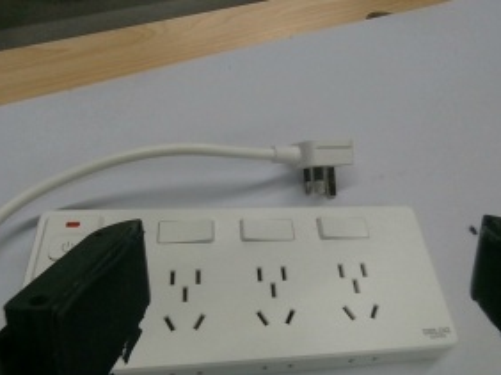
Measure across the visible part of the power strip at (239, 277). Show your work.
Physical size ≈ 8.6 cm
Endpoints: (239, 210), (241, 374)
Size in the image = √((241 − 239)² + (374 − 210)²) = 164 px
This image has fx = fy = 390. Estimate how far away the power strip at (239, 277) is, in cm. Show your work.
Distance = focal length × physical size / size in the image = 390 × 8.6 / 164 = 20.5 cm
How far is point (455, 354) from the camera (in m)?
0.213
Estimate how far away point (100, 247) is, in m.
0.079
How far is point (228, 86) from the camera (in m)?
0.318
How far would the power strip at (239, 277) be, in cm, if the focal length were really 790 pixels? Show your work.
Distance = focal length × physical size / size in the image = 790 × 8.6 / 164 = 41.4 cm
